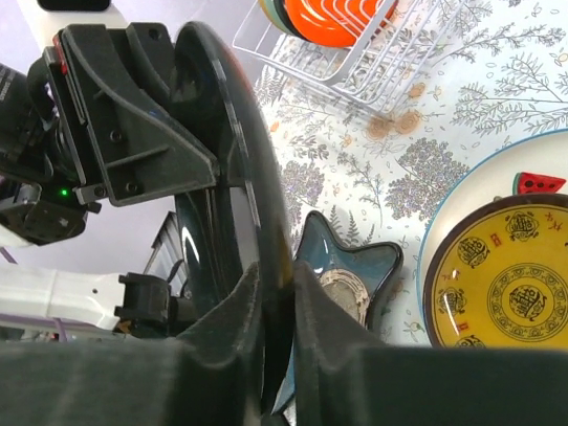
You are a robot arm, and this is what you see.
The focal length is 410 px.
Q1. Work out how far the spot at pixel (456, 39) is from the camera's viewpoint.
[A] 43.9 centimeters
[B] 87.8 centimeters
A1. [A] 43.9 centimeters

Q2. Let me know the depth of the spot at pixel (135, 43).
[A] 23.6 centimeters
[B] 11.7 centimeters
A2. [A] 23.6 centimeters

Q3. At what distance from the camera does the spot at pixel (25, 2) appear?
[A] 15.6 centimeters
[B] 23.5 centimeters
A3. [B] 23.5 centimeters

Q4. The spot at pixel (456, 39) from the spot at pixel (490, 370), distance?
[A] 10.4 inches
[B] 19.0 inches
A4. [B] 19.0 inches

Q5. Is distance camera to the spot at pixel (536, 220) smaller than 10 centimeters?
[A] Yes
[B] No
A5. [B] No

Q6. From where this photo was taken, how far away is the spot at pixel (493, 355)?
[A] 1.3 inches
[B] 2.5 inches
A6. [A] 1.3 inches

